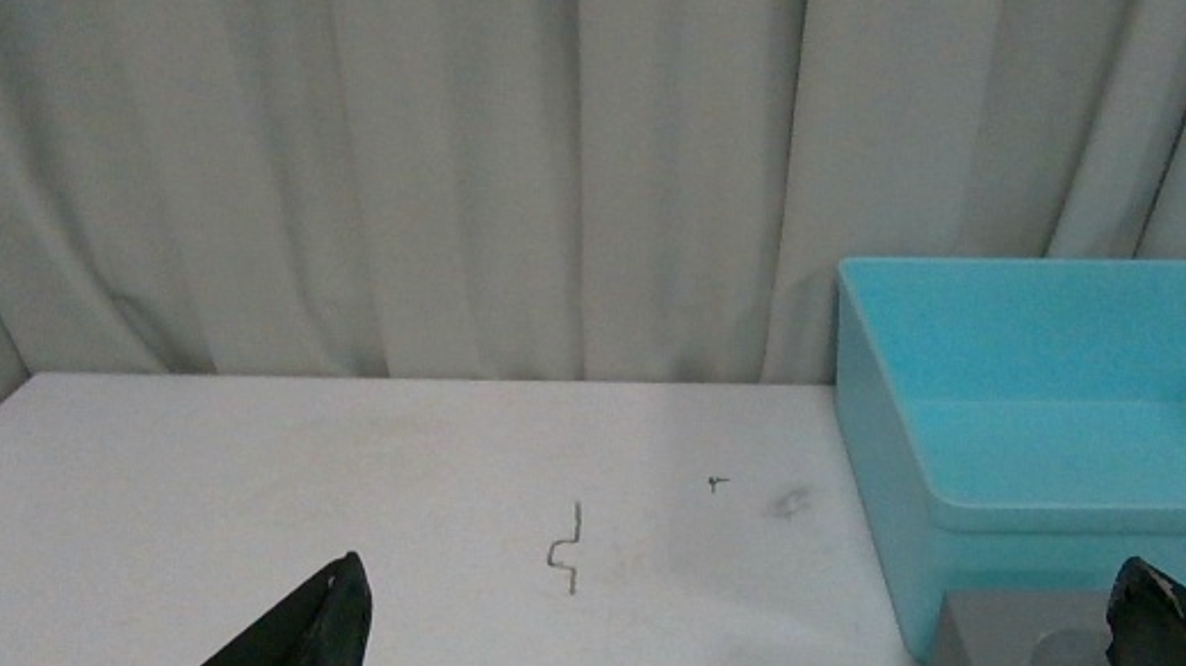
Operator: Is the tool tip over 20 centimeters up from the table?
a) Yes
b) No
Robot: a
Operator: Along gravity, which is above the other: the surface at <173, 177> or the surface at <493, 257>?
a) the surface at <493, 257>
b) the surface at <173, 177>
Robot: b
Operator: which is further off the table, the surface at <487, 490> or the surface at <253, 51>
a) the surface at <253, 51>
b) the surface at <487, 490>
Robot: a
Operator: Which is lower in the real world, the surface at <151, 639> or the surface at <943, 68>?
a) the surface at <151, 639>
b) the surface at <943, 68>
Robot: a
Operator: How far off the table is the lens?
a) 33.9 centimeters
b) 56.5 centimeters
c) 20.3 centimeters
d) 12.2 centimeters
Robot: a
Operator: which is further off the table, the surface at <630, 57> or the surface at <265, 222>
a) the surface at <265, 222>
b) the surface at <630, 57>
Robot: b
